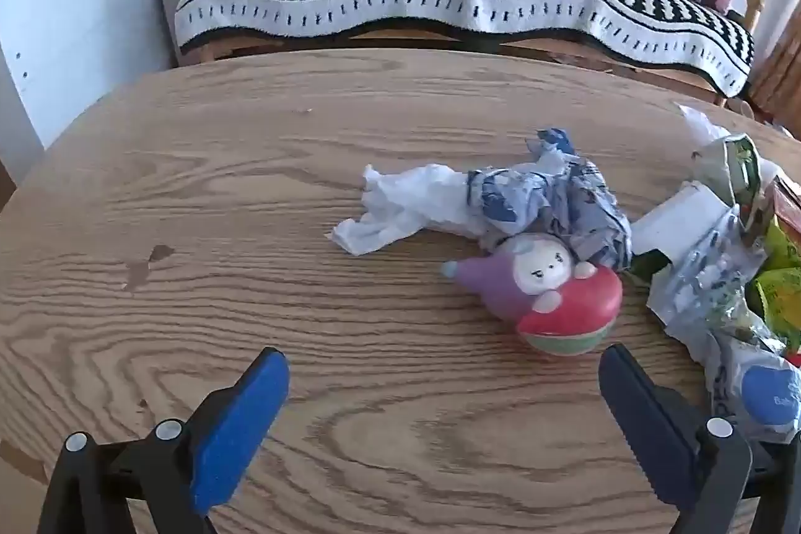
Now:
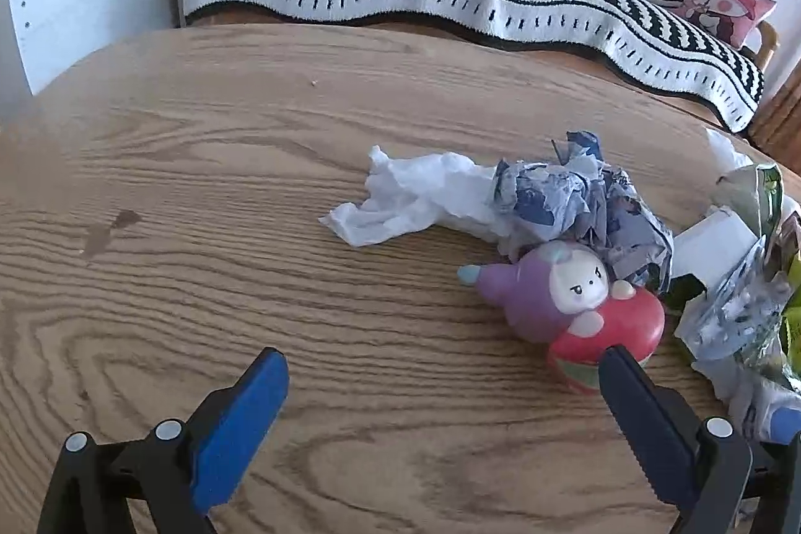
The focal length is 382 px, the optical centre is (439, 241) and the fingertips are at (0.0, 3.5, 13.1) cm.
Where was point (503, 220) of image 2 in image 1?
[476, 221]
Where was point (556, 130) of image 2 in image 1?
[533, 126]
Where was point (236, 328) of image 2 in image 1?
[267, 332]
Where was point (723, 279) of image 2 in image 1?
[690, 251]
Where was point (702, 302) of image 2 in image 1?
[669, 273]
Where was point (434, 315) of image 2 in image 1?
[427, 305]
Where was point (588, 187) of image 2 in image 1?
[548, 183]
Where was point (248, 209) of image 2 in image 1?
[264, 232]
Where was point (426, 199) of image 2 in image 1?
[411, 210]
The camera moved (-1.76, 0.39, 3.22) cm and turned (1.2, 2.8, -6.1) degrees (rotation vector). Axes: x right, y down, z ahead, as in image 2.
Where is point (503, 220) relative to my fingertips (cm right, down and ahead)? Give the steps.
Same point in image 1: (476, 221)
Lens distortion: small
Without the rotation = (476, 221) rotated by (-1.2, -2.8, 6.1) degrees = (459, 232)
Parallax in x = 459 - 503 = -44 px
Pixels from centre = 459 - 439 = 20 px
Depth = (focal length * move right - pixels from centre * move ahead) / parallax = (382 * (-1.76) - 20 * 3.22) / (-44) = (-672.32 - 64.4) / (-44) = -736.72 / (-44) = 16.7 cm
Right of the camera = (x - centre x) * depth / focal length = (503 - 439) * 16.7 / 382 = 2.8 cm
Down from the camera = (y - centre y) * depth / focal length = (220 - 241) * 16.7 / 382 = -0.9 cm
Offset = (right, down, depth) - fingertips = (2.8, -0.9, 16.7) - (0.0, 3.5, 13.1) = (2.8, -4.4, 3.6) cm
Would closing now pinch that exact spot? no
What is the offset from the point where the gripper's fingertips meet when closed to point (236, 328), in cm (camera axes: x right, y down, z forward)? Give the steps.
Same point in image 1: (267, 332)
Lens distortion: too large to triangulate
Estimated depth ≈ 14.1 cm
Right of the camera ≈ -8.5 cm
Down from the camera ≈ 3.6 cm
Offset = (right, down, depth) - fingertips = (-8.5, 3.6, 14.1) - (0.0, 3.5, 13.1) = (-8.5, 0.1, 1.0) cm
Would closing now pinch that exact spot? no
